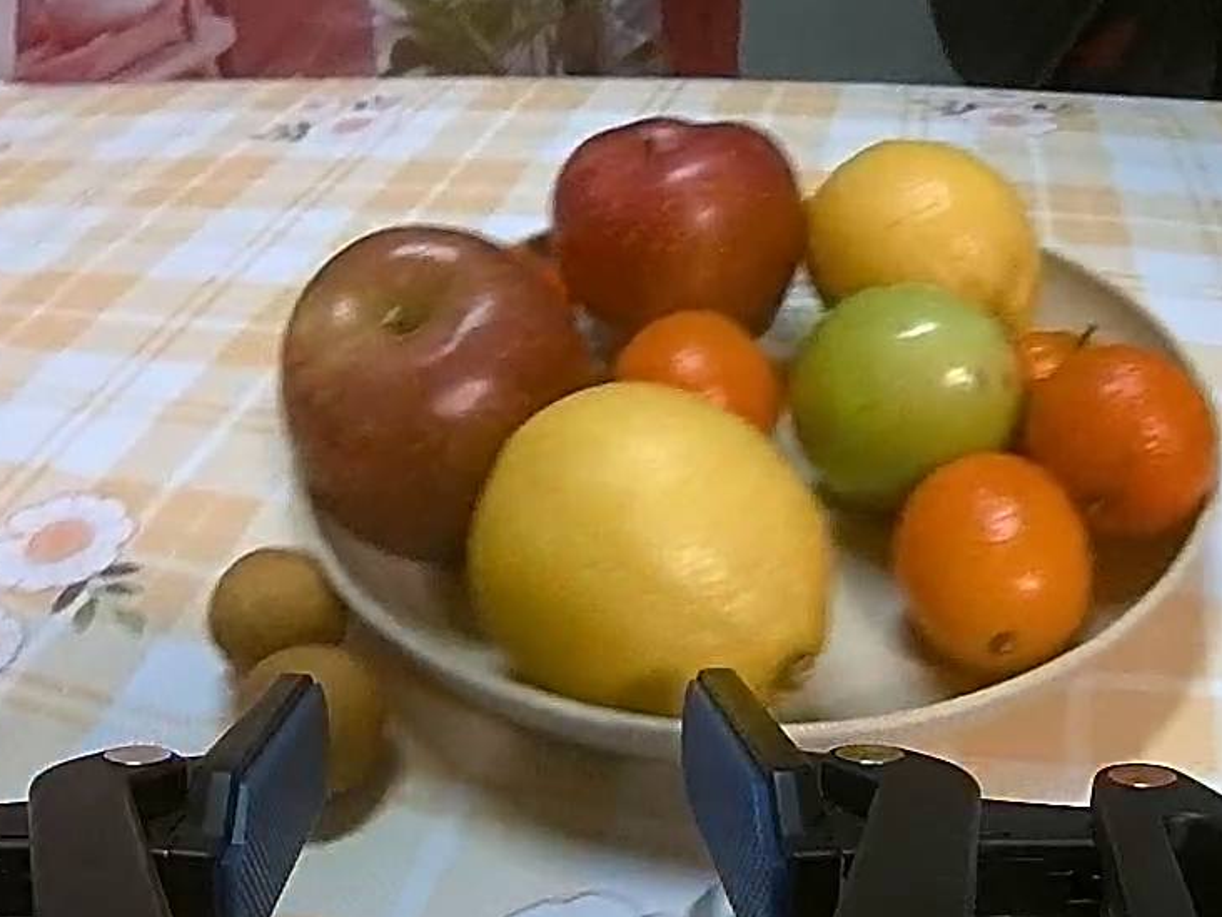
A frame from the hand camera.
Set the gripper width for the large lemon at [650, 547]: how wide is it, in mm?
approximately 58 mm
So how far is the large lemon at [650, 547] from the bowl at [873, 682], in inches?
approximately 2.4 in
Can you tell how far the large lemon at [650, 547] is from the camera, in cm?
approximately 18.5 cm
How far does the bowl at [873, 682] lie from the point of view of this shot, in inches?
approximately 8.5 in
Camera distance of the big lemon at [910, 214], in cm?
approximately 26.8 cm
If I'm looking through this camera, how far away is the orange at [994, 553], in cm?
approximately 19.8 cm
